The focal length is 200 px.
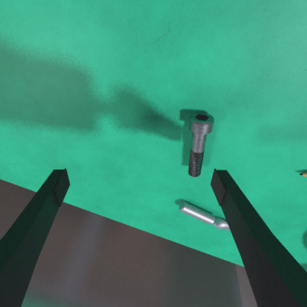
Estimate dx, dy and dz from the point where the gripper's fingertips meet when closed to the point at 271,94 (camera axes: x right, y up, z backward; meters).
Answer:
(0.093, 0.058, -0.008)

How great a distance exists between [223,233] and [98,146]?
0.637 feet

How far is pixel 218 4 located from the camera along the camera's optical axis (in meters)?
0.119

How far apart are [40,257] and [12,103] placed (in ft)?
1.614

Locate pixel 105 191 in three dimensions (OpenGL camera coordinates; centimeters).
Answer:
(-5.9, -4.6, -24.3)

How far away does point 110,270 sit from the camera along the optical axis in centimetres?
56.2

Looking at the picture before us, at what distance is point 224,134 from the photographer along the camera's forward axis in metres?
0.173

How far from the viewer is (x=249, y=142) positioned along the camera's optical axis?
174 millimetres

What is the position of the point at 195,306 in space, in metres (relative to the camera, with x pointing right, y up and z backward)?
(0.120, -0.442, -0.586)

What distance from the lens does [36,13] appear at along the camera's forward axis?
13.3 centimetres

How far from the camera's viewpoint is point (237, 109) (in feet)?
0.516

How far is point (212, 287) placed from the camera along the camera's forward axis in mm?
646

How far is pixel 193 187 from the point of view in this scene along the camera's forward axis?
21.8cm

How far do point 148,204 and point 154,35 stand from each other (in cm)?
18.1

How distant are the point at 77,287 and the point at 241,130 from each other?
55.9 cm

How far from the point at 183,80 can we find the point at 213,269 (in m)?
0.726

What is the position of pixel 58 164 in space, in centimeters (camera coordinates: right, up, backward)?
(-10.9, -1.3, -22.5)

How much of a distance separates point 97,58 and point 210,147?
119mm

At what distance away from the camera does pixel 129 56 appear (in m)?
0.143
